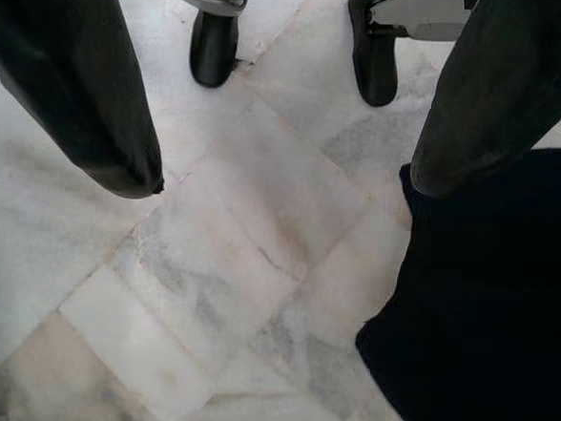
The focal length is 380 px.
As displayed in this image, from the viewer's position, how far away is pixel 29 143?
0.59 m

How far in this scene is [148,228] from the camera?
2.043 ft

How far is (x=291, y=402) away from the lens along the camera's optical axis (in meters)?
0.69

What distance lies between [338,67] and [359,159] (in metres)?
0.16

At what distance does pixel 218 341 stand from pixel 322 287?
206 mm

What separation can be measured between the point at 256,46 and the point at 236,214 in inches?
10.70

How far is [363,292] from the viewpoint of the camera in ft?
2.24

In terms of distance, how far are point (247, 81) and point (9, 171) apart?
1.306 ft

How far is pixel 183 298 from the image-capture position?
641 millimetres

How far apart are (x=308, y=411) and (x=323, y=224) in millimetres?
352

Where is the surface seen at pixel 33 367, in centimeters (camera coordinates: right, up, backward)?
(-40.9, -25.9, -61.6)

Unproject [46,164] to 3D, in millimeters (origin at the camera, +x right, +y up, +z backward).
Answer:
(-367, 72, -592)

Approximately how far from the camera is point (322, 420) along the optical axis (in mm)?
699

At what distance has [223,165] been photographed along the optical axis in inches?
24.68

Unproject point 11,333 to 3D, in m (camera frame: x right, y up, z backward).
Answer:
(-0.437, -0.200, -0.607)

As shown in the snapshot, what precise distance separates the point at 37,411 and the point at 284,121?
0.64 metres

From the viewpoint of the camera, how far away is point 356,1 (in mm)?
586

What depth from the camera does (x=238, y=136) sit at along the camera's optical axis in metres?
0.62
